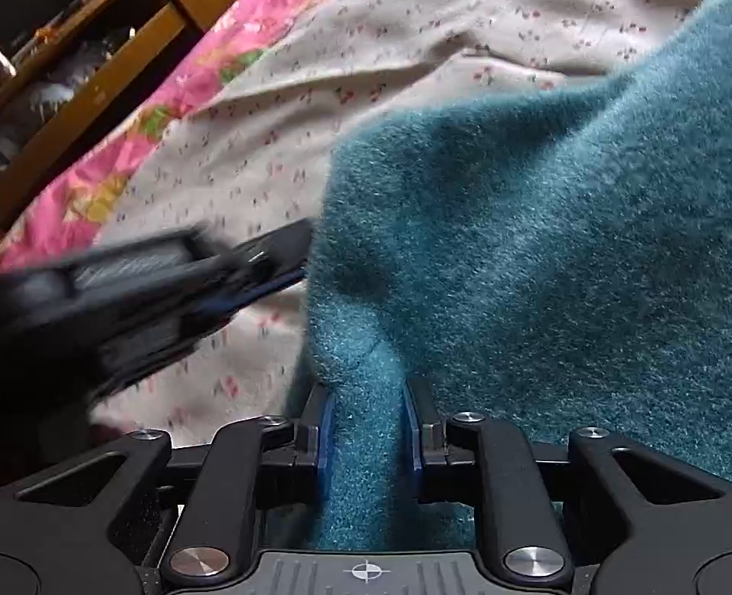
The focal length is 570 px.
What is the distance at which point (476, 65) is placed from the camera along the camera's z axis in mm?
335

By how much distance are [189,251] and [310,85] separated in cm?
29.4

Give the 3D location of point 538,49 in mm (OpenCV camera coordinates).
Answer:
(111, -157, 329)

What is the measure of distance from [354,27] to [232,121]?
132 millimetres

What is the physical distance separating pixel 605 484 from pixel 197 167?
1.497ft

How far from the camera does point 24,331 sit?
13.1 centimetres

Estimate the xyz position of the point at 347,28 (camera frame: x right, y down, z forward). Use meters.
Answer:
(-0.016, -0.226, 0.445)

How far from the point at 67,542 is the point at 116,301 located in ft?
0.337

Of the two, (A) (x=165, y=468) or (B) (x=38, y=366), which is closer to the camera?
(A) (x=165, y=468)

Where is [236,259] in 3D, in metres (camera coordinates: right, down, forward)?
(-0.043, -0.012, 0.186)

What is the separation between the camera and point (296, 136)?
409 millimetres

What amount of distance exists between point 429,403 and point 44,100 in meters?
1.160

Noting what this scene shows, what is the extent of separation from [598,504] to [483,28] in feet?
1.154

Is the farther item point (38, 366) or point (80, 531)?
point (38, 366)

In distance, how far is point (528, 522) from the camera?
0.218 ft

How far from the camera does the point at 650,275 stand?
127 millimetres

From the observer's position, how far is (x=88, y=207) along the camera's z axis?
49.9cm

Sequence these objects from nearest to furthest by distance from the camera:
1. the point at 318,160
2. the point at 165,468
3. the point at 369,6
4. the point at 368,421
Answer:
the point at 165,468
the point at 368,421
the point at 318,160
the point at 369,6

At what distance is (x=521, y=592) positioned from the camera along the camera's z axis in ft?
0.177

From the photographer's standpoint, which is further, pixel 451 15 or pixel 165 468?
pixel 451 15

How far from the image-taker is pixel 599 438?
8.7 centimetres

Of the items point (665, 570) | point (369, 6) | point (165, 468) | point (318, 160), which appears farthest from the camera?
point (369, 6)

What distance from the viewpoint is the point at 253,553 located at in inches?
2.46
